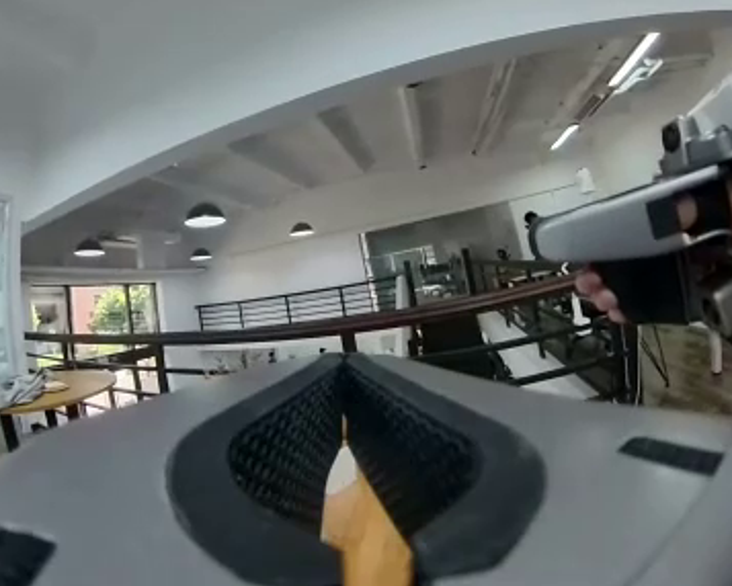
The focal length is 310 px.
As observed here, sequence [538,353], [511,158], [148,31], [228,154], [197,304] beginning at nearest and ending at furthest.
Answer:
[148,31] → [538,353] → [228,154] → [511,158] → [197,304]

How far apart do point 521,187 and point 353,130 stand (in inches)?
143.15

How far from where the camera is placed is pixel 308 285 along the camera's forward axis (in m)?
6.892

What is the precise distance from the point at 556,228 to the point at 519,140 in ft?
22.795

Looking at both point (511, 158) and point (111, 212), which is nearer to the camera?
point (111, 212)

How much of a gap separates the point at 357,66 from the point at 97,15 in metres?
2.580

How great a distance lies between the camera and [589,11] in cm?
99.7

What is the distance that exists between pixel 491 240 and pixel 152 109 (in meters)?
6.132

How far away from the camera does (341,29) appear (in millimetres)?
1267

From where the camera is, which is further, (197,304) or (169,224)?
(197,304)

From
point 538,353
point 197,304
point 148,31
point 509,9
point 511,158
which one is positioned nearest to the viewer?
point 509,9

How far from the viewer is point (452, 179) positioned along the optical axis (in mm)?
6057

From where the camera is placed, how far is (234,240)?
6.963m

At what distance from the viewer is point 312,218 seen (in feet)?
21.603

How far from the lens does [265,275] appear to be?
7059mm

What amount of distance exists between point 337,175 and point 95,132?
5.170m

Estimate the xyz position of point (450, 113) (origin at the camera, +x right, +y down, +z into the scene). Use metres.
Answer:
(1.476, -2.885, 4.494)

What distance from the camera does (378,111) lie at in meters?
4.277

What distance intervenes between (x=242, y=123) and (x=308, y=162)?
4348mm

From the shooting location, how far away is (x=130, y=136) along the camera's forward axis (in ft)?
5.358

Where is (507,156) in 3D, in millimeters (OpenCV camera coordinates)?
(3021, -2675, 5778)

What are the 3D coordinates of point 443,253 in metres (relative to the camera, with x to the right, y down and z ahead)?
(1.630, -0.792, 6.425)

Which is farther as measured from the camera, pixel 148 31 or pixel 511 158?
pixel 511 158
